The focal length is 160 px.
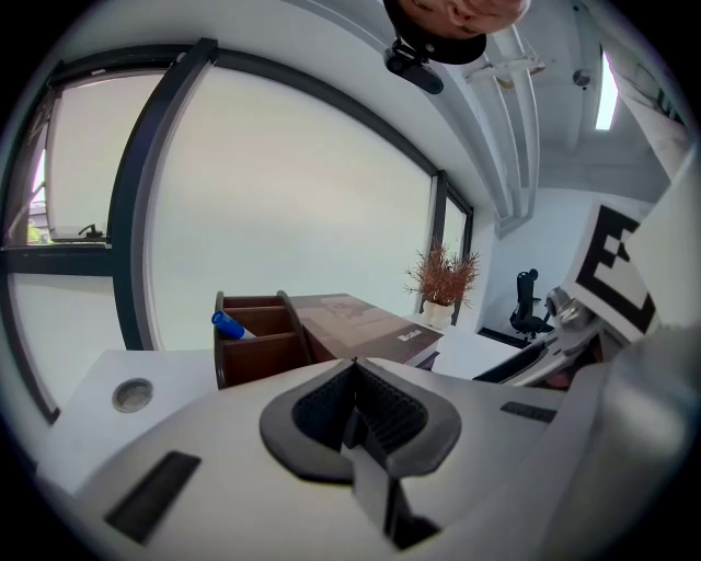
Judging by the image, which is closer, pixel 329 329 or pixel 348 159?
pixel 329 329

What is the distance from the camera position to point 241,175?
467 mm

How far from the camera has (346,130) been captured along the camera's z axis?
0.67m

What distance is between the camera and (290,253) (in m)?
0.64

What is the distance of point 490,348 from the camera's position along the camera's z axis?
377 mm

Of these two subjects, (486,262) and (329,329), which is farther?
(486,262)

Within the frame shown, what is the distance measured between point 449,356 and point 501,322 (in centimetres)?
279.9

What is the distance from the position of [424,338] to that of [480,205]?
217.2 cm

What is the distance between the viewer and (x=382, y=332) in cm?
20.6

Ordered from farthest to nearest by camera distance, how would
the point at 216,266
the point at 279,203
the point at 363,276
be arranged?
the point at 363,276 → the point at 279,203 → the point at 216,266

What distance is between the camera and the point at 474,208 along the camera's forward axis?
1.67 meters

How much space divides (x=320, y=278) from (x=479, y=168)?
1572 millimetres

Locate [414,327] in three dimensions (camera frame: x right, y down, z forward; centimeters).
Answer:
(9.3, 7.1, 23.3)

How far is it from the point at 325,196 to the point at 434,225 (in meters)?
0.91

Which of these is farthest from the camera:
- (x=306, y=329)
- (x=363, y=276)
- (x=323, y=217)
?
(x=363, y=276)

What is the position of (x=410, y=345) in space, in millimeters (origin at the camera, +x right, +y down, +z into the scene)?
(67, 76, 178)

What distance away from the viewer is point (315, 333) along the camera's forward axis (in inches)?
7.14

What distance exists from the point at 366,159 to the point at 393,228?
427mm

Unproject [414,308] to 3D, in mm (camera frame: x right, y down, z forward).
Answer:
(506, 234, 1283)

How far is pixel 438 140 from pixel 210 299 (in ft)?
4.77

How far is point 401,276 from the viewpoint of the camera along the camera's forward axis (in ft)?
3.60

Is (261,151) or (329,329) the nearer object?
(329,329)

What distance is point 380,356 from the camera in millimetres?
154
